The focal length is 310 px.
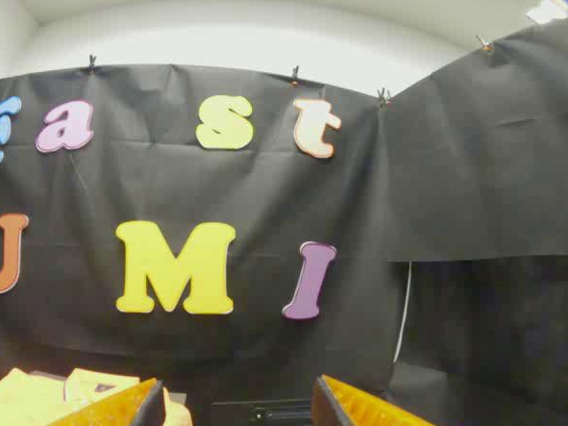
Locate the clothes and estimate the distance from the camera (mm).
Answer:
[32,404], 285 mm

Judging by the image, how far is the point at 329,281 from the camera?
3.494 ft

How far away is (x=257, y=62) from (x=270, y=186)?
25.31 inches

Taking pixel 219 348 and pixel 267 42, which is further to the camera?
pixel 267 42

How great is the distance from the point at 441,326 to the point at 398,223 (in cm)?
45.1

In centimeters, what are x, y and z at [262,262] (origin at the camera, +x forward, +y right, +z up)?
(100.5, -6.9, -18.4)

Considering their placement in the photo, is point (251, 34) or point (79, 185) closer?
point (79, 185)

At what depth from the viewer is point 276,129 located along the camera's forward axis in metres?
1.10

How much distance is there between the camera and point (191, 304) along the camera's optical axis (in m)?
0.90

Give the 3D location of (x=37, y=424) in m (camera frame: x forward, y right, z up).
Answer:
(0.234, -0.360, -0.345)

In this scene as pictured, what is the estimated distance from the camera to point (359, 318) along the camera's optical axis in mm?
1063

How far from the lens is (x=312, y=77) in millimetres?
1211

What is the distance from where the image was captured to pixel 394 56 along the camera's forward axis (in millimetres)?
1389

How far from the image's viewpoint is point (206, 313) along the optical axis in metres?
0.92

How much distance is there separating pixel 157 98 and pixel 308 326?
3.584 feet

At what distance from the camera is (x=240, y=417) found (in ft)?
1.72

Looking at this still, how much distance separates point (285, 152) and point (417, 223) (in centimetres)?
53.6
